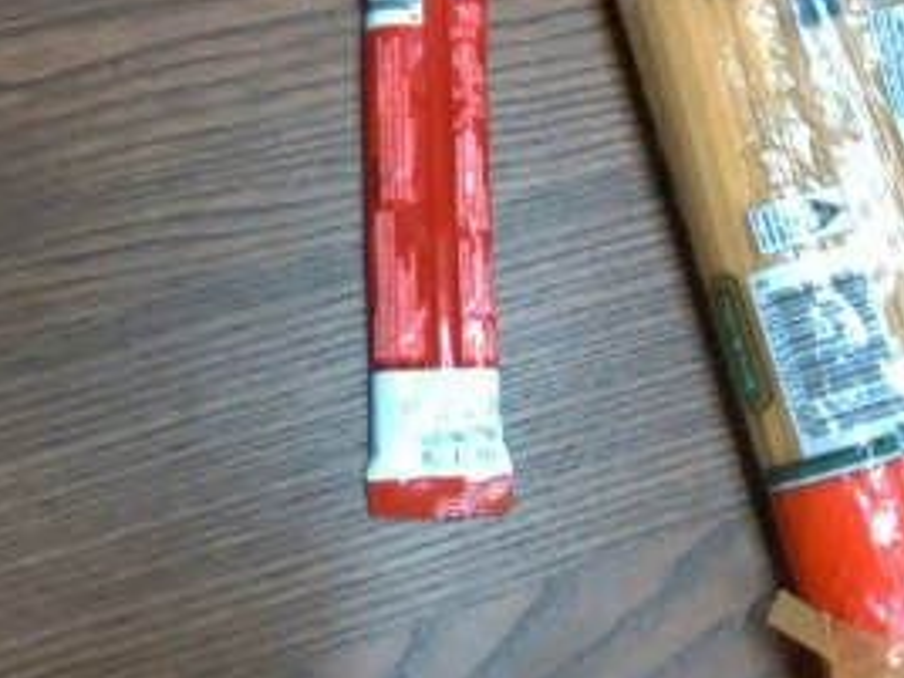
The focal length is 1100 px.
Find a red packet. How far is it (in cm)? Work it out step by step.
Position in the image: (443, 467)
Endpoints: (370, 195), (492, 192)
Size in pixels = sqrt((492 - 370)^2 + (195 - 192)^2) = 122 px
True size: about 2.8 cm
Distance from the camera = focal length * true size / size in pixels = 1100 * 2.8 / 122 = 25.2 cm
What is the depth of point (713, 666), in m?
0.261
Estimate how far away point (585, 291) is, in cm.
26.7
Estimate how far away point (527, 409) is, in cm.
26.1
